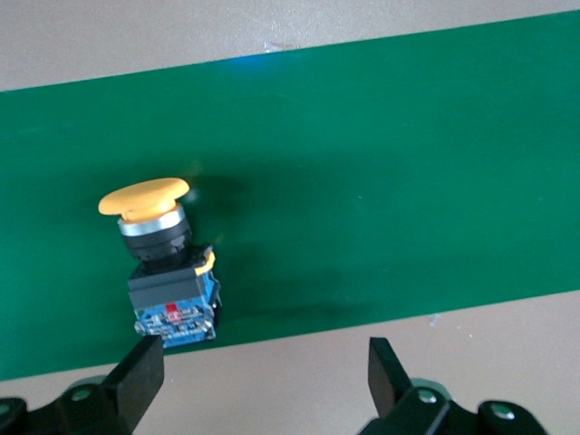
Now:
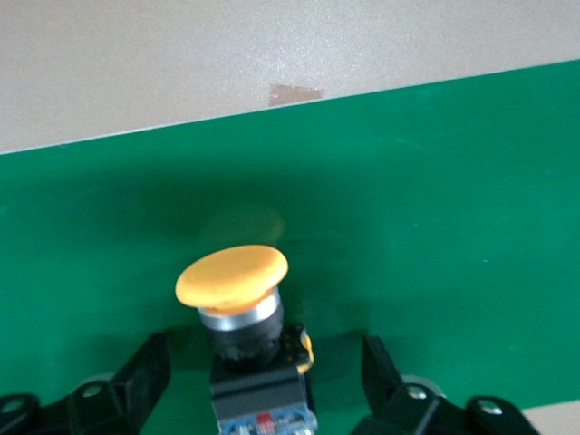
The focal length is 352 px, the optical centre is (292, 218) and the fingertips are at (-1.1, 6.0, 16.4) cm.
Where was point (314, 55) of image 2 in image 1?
[302, 17]
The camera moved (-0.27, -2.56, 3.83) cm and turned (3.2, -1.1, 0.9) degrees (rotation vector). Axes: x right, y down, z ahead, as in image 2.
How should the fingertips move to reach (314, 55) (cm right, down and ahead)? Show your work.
In image 1: (302, 17)
Lens distortion: small, but the shift is too small to rely on once the turn is undone
Depth ≈ 18.5 cm
Right of the camera = (x - centre x) × depth / focal length = (314 - 292) × 18.5 / 352 = 1.2 cm
Down from the camera = (y - centre y) × depth / focal length = (55 - 218) × 18.5 / 352 = -8.6 cm
From the fingertips = (right, down, depth) - fingertips = (1.2, -8.6, 18.5) - (-1.1, 6.0, 16.4) = (2.3, -14.6, 2.1) cm
Would the fingertips close on that exact spot? no
